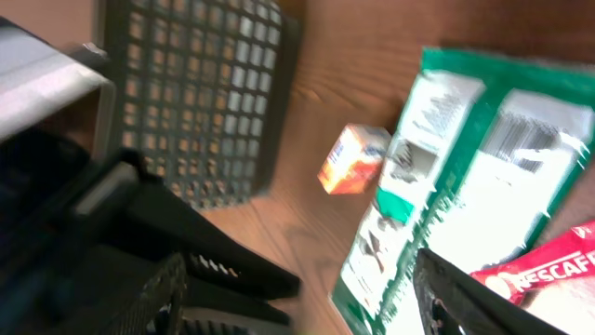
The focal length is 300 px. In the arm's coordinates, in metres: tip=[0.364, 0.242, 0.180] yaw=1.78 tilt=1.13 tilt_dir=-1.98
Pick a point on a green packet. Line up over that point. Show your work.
Green packet: at (488, 156)
Spot straight below the gripper: (547, 242)
Error right in the picture: about -0.028 m
Error up in the picture: about 0.057 m
Picture right, in the arm's axes = (cos(yaw), sin(yaw)) = (cos(1.78), sin(1.78)) = (-0.208, 0.978)
Picture up, in the arm's axes = (-sin(yaw), cos(yaw)) = (-0.978, -0.208)
Move = error right * picture right + error up * picture up = -0.028 * (-0.208, 0.978) + 0.057 * (-0.978, -0.208) = (-0.050, -0.039) m
New position = tip + move = (0.364, 0.242) + (-0.050, -0.039) = (0.314, 0.203) m
Length of the move = sqrt((-0.050)^2 + (-0.039)^2) = 0.063 m
Lined up before moving (within 0.02 m)? 0.063 >= 0.02, so no
